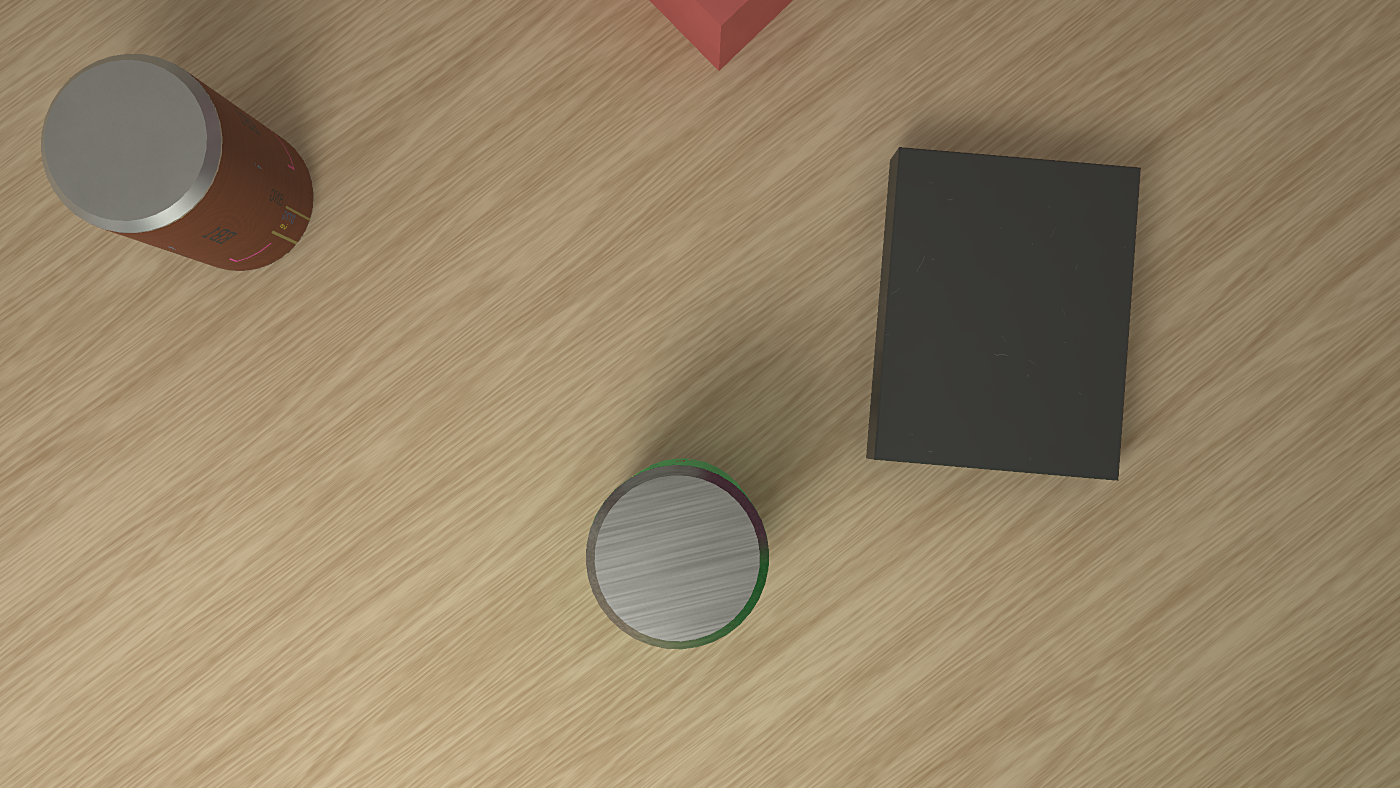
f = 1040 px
Question: Does the can seen at (174, 165) appear deeper in the image than the box seen at (1004, 313)? Yes or no?
Answer: no

Question: distance from camera to pixel (940, 154)? Roughly is fine. Say it as you would aloud.
Answer: five hundred six millimetres

Question: Give me the direct distance from pixel (644, 743) to the box seen at (1004, 313). Roughly is fine. Say it as you would aloud.
Answer: two hundred seventy-seven millimetres

Question: Is pixel (189, 81) farther from the camera than pixel (944, 187)? Yes or no?
Answer: no

